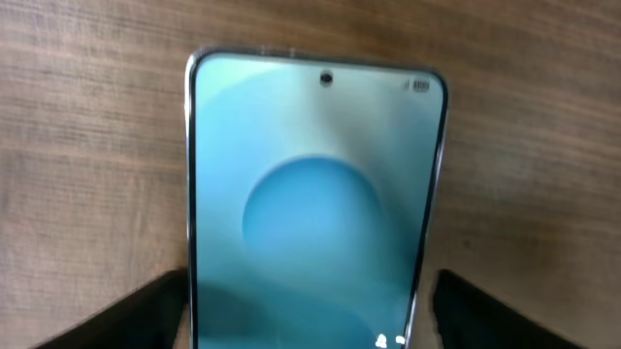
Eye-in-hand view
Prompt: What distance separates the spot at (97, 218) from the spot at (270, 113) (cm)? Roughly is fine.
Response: Around 6 centimetres, point to point.

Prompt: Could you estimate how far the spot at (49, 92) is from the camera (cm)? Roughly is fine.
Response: Looks like 8 centimetres.

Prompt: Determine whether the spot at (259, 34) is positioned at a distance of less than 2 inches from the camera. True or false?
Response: False

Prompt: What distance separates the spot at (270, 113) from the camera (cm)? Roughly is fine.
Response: Around 8 centimetres.

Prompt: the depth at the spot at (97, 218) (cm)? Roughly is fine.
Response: Roughly 9 centimetres from the viewpoint.

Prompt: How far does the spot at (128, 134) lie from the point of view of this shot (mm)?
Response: I'd estimate 88 millimetres.

